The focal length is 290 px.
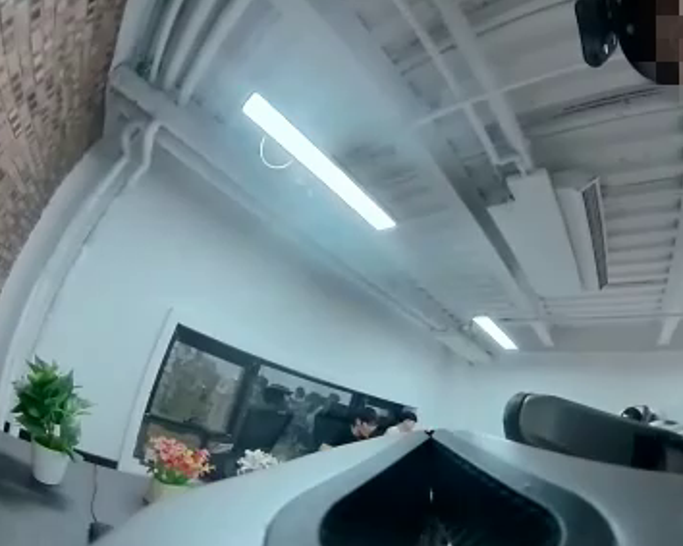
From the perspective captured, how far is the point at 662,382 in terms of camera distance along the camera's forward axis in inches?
85.73

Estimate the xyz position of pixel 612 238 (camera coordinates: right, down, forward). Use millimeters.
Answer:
(2399, -372, 1899)

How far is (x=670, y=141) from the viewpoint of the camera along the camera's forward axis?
1.045 meters

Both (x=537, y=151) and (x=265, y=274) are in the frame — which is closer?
(x=537, y=151)

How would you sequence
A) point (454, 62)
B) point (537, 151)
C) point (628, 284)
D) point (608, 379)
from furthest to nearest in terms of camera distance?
point (608, 379)
point (628, 284)
point (537, 151)
point (454, 62)

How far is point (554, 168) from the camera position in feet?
5.617

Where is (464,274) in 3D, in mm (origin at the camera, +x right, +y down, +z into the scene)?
(1389, 10, 3133)

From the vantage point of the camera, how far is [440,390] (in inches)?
182.53

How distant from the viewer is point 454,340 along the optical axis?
4085mm

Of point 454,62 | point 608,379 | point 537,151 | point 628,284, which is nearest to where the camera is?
point 454,62

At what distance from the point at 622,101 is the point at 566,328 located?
3596 millimetres

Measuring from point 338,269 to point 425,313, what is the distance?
1412 millimetres

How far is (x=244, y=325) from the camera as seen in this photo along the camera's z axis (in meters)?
2.866

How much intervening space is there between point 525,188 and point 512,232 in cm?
48.8

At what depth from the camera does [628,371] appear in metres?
2.612

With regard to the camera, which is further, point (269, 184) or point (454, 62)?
point (269, 184)

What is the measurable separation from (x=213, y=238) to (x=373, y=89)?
196.0cm

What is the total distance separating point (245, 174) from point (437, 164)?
149.3 centimetres

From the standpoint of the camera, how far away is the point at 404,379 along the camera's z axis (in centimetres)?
423.0

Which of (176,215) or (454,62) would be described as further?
(176,215)

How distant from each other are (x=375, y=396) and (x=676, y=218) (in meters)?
3.986

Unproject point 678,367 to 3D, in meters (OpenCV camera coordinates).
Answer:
(4.345, 1.240, 2.084)

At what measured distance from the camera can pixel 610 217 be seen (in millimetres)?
1758
